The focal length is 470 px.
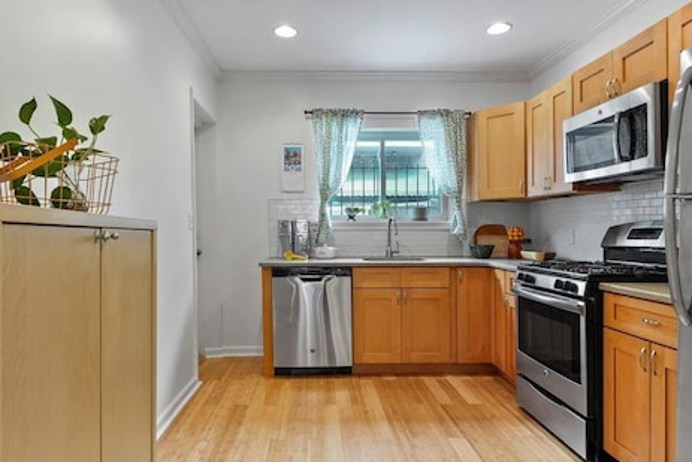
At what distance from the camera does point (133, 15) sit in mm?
2389

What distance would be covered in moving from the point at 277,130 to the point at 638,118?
9.59ft

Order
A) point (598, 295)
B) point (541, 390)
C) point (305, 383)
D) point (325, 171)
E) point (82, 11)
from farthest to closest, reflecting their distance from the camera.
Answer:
point (325, 171), point (305, 383), point (541, 390), point (598, 295), point (82, 11)

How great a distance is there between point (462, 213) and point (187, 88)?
2.57 m

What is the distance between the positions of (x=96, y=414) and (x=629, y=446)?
86.0 inches

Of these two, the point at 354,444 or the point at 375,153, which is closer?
the point at 354,444

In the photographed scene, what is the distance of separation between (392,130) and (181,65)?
204 centimetres

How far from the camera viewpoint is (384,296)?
384 centimetres

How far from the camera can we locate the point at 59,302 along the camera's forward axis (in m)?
0.90

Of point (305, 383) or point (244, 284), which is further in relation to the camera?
point (244, 284)

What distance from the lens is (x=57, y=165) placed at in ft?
4.08

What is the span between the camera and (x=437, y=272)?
3854 millimetres

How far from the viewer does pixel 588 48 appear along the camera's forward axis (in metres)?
3.58

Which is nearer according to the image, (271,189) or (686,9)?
(686,9)

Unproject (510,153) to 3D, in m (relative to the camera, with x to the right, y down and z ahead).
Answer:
(1.37, -0.65, 3.97)

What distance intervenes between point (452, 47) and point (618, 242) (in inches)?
76.4

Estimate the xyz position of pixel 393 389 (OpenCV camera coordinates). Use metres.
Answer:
(0.35, 1.16, 3.51)

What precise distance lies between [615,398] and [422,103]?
300 centimetres

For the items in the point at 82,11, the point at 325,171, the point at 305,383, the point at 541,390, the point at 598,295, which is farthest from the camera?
the point at 325,171

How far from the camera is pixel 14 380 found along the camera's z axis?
741 mm

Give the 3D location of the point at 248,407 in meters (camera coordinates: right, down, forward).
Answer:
(-0.64, 1.16, 3.14)

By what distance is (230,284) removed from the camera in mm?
4366

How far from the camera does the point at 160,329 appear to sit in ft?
9.00
